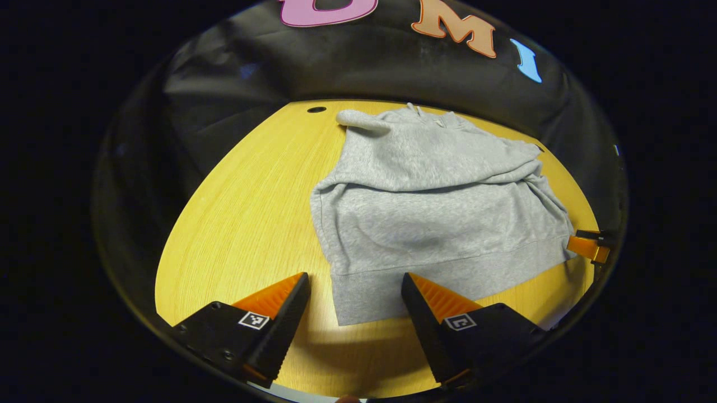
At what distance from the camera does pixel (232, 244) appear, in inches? About 6.1 in.
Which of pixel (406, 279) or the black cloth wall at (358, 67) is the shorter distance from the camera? That's pixel (406, 279).
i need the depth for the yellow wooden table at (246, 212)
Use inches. Estimated at 7.2 in.
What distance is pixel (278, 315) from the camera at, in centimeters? Pixel (278, 315) sits about 7.3 cm away.
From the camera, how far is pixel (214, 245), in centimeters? Roughly 15.2 cm from the viewpoint.
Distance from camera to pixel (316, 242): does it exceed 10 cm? yes
